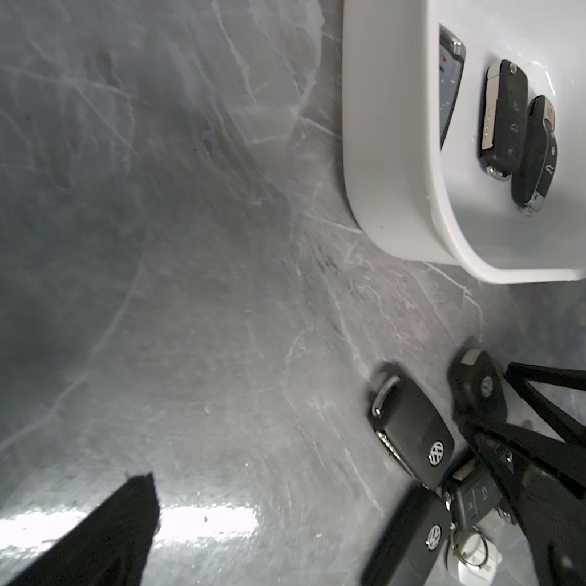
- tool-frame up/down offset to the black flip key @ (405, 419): 0.062 m down
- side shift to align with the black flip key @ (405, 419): 0.030 m right
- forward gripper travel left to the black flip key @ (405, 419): 0.083 m
